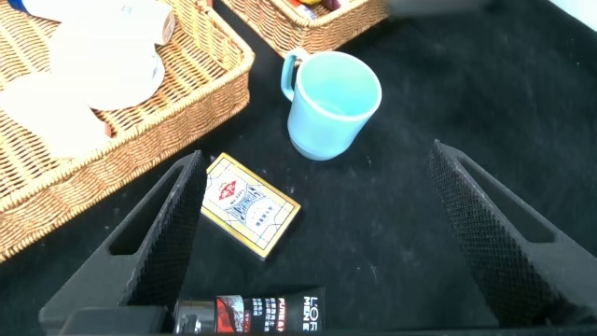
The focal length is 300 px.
Question: please estimate depth for the surface at (445, 313)
(Unit: millimeters) Leave out the unit.
Answer: 285

Question: please estimate depth for the mug at (332, 103)
(Unit: millimeters) Leave out the unit.
Answer: 335

Question: please estimate depth for the surface at (409, 53)
(Unit: millimeters) Leave out the unit.
Answer: 445

Question: please estimate depth for the surface at (261, 129)
(Unit: millimeters) Leave out the unit.
Answer: 348

Question: please estimate depth for the surface at (480, 231)
(Unit: millimeters) Leave out the unit.
Answer: 88

Question: please estimate depth for the surface at (27, 57)
(Unit: millimeters) Leave out the unit.
Answer: 333

